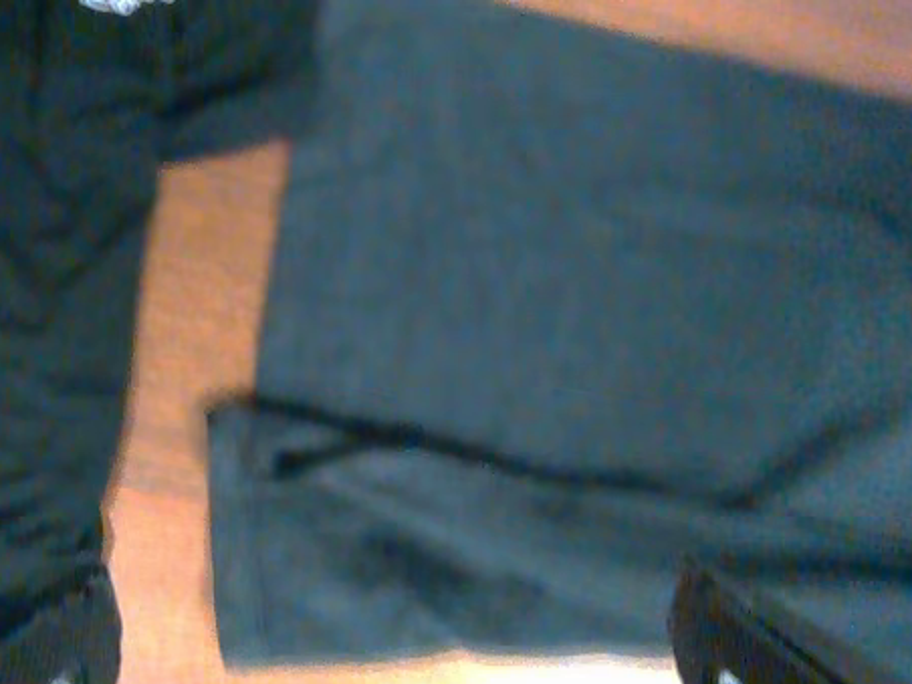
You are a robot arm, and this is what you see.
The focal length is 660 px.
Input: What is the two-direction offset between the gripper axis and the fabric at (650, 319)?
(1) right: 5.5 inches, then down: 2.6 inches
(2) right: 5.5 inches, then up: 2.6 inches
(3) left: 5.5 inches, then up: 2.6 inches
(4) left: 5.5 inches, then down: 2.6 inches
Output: (1)
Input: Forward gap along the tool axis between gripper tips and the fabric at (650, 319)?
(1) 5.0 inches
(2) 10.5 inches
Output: (2)
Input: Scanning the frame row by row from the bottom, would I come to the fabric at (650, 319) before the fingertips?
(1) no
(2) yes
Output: (1)
